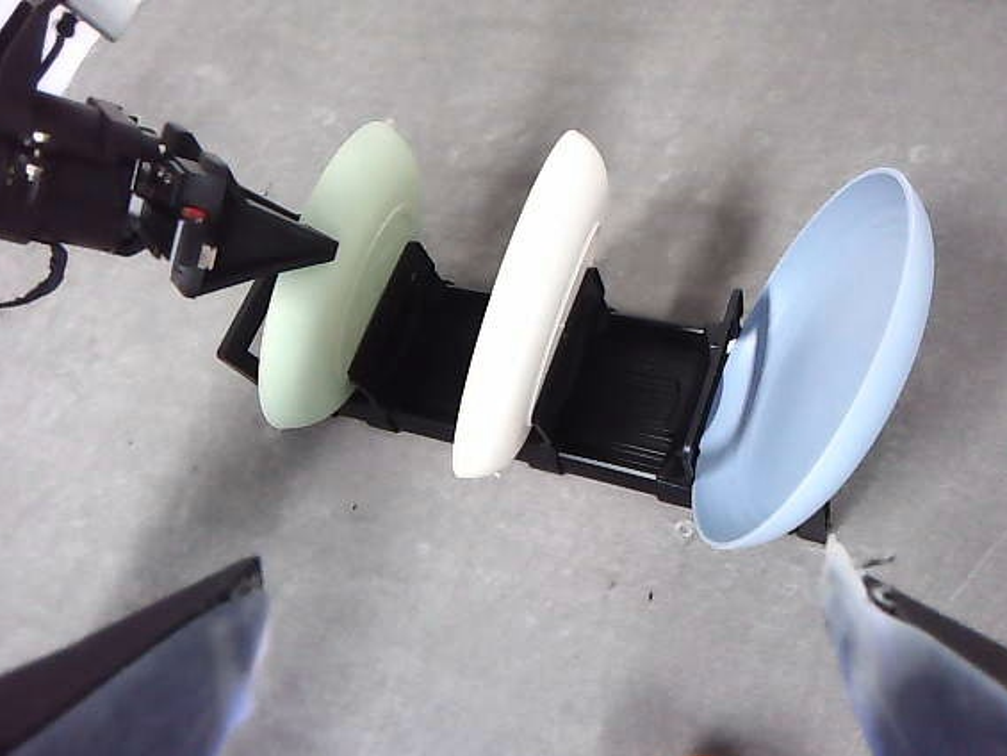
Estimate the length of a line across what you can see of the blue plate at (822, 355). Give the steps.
Actual size ≈ 17.4 cm
Opposite edges: (722, 548), (912, 188)
Apparent size = √((912 − 722)² + (548 − 188)²) = 407 px
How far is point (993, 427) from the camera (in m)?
0.46
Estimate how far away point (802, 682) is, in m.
0.43
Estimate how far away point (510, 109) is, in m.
0.66
